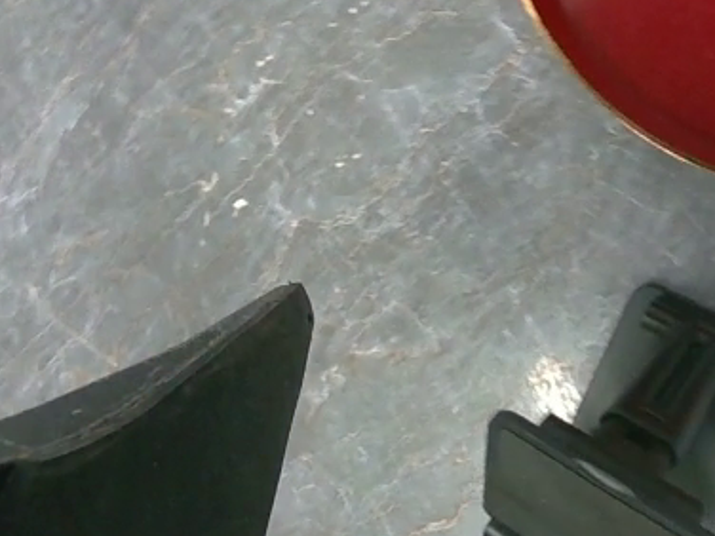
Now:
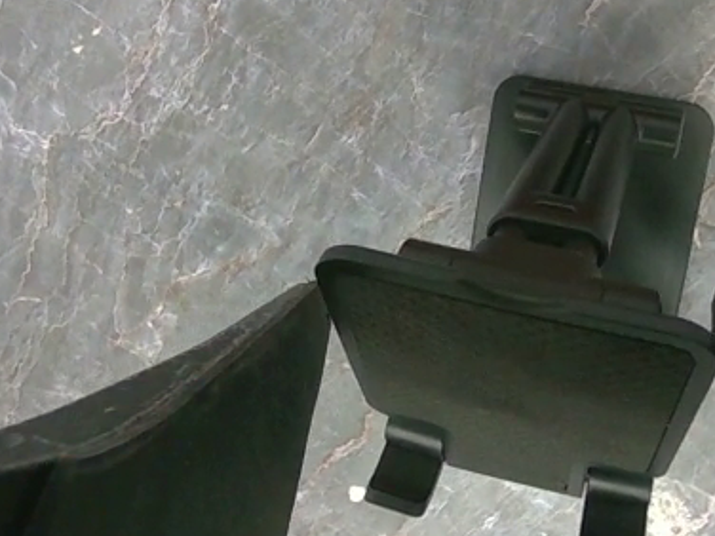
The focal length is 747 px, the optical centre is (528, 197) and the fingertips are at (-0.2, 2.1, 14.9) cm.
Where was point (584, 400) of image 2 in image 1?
out of view
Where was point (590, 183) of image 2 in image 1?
[682, 404]
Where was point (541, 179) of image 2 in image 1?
[647, 386]
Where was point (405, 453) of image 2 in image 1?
out of view
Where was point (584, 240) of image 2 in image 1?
[664, 447]
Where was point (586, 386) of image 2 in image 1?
out of view
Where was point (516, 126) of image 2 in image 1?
[642, 325]
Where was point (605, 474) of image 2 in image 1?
out of view
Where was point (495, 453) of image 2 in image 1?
out of view
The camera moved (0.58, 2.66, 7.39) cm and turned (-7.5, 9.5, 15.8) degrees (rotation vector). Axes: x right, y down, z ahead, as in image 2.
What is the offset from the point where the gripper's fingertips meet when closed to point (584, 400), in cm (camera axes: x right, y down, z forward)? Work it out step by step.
In image 1: out of view, so can't triangulate
Depth ≈ 13.5 cm
Right of the camera = (x - centre x) · depth / focal length = (584 - 528) · 13.5 / 747 = 1.0 cm
Down from the camera = (y - centre y) · depth / focal length = (400 - 197) · 13.5 / 747 = 3.7 cm
From the fingertips = (right, down, depth) - fingertips = (1.0, 3.7, 13.5) - (-0.2, 2.1, 14.9) = (1.2, 1.6, -1.4) cm
Between the fingers? yes
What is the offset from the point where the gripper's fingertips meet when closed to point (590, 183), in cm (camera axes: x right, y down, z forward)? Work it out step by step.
In image 1: (682, 404)
Lens distortion: small
Without the rotation = (682, 404) rotated by (7.5, -9.5, -15.8) degrees = (590, 269)
Disparity in y = 269 - 183 = 86 px
Pixels from centre = 269 - 197 = 72 px
Depth = (focal length · move down - pixels from centre · move ahead) / disparity = (747 · 2.66 - 72 · 7.39) / 86 = (1987.02 - 532.08) / 86 = 1454.94 / 86 = 16.9 cm
Right of the camera = (x - centre x) · depth / focal length = (590 - 528) · 16.9 / 747 = 1.4 cm
Down from the camera = (y - centre y) · depth / focal length = (183 - 197) · 16.9 / 747 = -0.3 cm
From the fingertips = (right, down, depth) - fingertips = (1.4, -0.3, 16.9) - (-0.2, 2.1, 14.9) = (1.6, -2.4, 2.0) cm
Between the fingers? no
